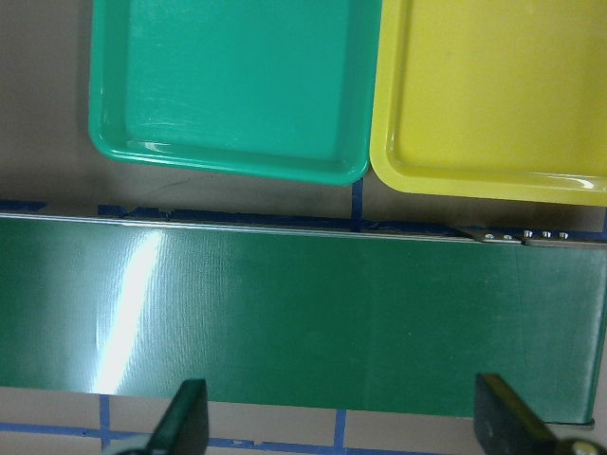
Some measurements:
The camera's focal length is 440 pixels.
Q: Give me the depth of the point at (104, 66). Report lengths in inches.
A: 15.0 inches or so.
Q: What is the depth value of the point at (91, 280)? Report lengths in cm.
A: 35.8 centimeters from the camera.
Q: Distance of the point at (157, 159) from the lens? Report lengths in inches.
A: Close to 15.3 inches.
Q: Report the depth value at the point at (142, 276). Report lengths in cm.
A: About 35.7 centimeters.
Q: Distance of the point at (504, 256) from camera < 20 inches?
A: Yep.
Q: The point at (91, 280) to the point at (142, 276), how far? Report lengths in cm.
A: roughly 4.3 centimeters
